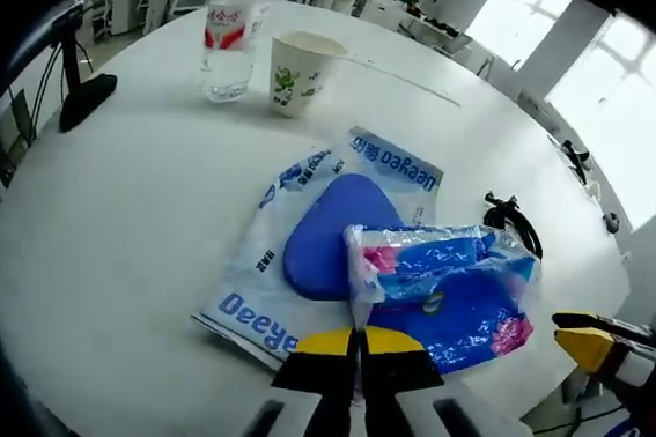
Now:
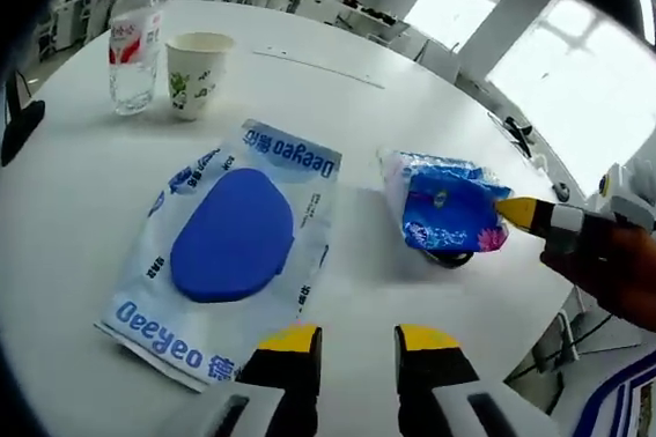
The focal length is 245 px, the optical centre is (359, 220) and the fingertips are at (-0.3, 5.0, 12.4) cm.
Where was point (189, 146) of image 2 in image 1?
[291, 142]
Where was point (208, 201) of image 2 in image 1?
[322, 201]
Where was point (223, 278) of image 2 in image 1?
[339, 278]
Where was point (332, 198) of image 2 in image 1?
[433, 211]
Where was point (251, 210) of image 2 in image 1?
[364, 216]
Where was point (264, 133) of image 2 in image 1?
[371, 142]
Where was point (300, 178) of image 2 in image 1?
[405, 189]
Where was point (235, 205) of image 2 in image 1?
[349, 208]
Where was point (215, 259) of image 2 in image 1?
[331, 259]
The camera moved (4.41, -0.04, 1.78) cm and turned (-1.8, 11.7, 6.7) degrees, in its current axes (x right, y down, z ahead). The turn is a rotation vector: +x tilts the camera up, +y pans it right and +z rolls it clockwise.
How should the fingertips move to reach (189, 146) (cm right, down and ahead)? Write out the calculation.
In image 1: (291, 142)
Lens distortion: too large to triangulate
Estimated depth: about 17.8 cm
Right of the camera: about -15.7 cm
Down from the camera: about -6.8 cm
Offset = (right, down, depth) - fingertips = (-15.7, -6.8, 17.8) - (-0.3, 5.0, 12.4) = (-15.4, -11.8, 5.4) cm
Would the fingertips close on that exact spot? no
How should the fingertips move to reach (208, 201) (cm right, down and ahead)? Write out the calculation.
In image 1: (322, 201)
Lens distortion: too large to triangulate
Estimated depth: about 15.3 cm
Right of the camera: about -10.9 cm
Down from the camera: about -1.3 cm
Offset = (right, down, depth) - fingertips = (-10.9, -1.3, 15.3) - (-0.3, 5.0, 12.4) = (-10.6, -6.3, 2.9) cm
Would the fingertips close on that exact spot? no
